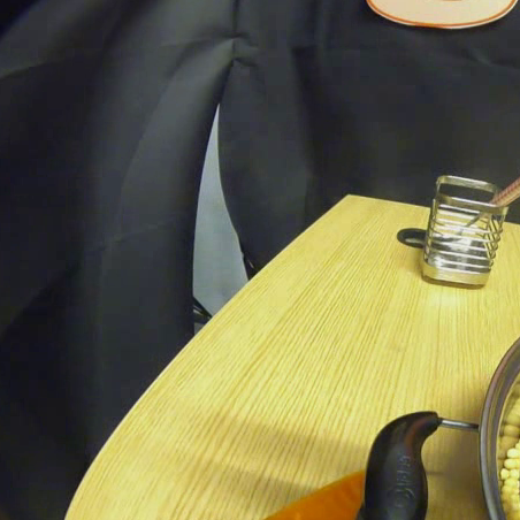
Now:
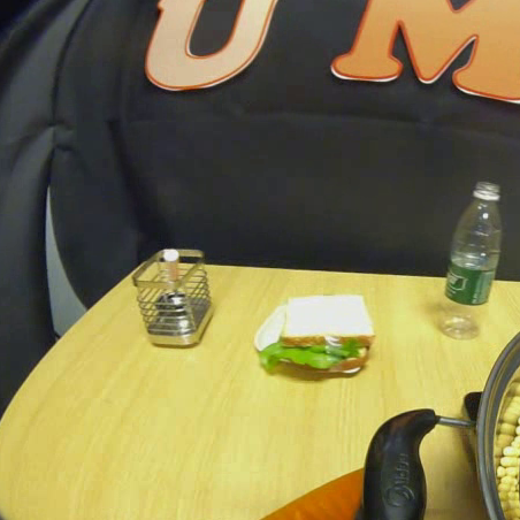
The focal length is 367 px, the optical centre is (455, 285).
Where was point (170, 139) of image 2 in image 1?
[394, 72]
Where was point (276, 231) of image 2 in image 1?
hidden
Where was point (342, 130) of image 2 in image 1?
out of view
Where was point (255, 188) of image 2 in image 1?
[494, 140]
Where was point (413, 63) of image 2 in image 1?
out of view
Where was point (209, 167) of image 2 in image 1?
[442, 109]
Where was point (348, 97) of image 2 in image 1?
out of view
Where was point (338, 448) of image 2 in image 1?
out of view
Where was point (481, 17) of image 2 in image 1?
out of view
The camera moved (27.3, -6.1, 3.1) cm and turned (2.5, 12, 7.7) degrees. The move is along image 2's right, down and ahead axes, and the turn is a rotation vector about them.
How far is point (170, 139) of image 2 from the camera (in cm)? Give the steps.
Same point in image 1: (394, 72)
Lens distortion: too large to triangulate
Depth by eye ≈ 49.2 cm
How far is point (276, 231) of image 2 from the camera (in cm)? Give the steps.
Same point in image 1: hidden, so can't triangulate
Depth by eye ≈ 63.3 cm
